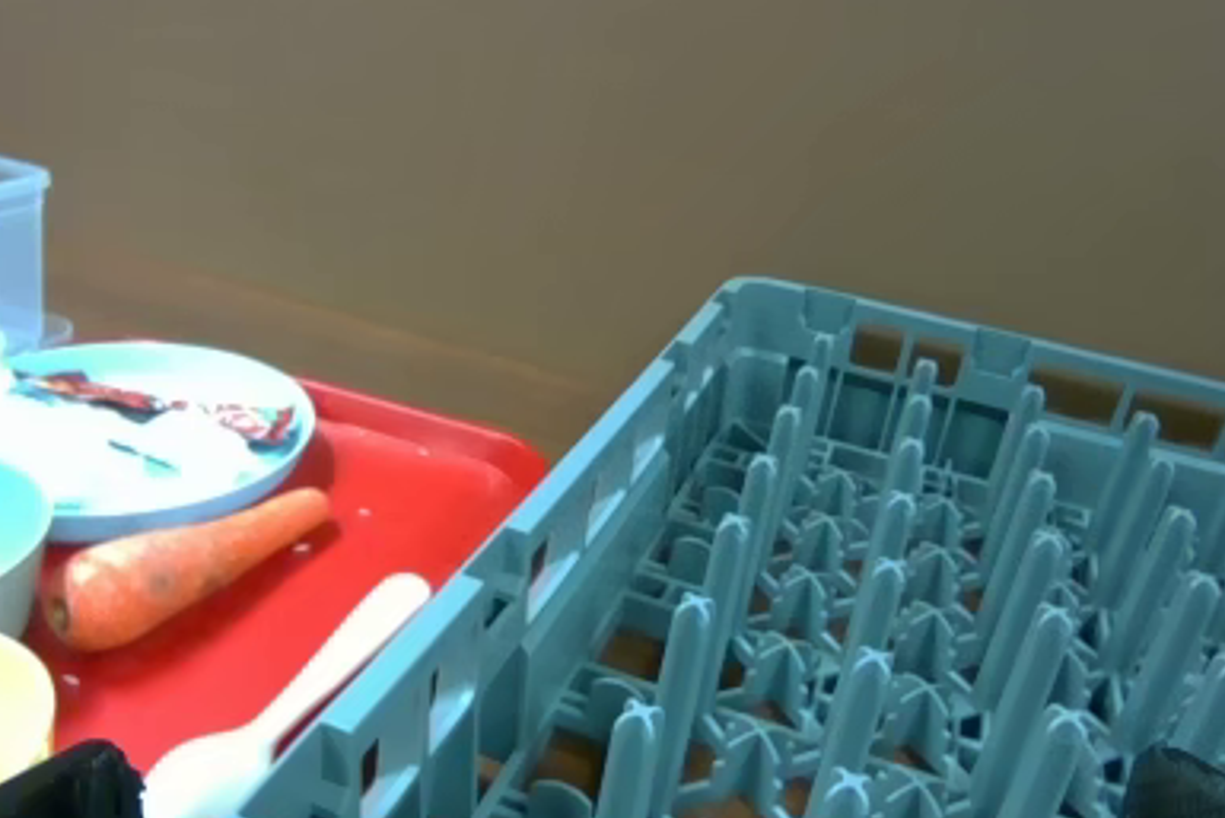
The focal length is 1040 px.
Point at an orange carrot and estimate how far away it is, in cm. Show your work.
Position in the image: (141, 577)
Edges: (45, 612), (287, 545)
Size in the image = √((287 − 45)² + (612 − 545)²) = 251 px
Actual size ≈ 9.7 cm
Distance = focal length × actual size / size in the image = 1040 × 9.7 / 251 = 40.2 cm
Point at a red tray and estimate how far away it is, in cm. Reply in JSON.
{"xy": [424, 479], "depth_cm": 51.9}
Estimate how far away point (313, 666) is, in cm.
37.6
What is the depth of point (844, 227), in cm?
58.3
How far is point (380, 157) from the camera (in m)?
0.663
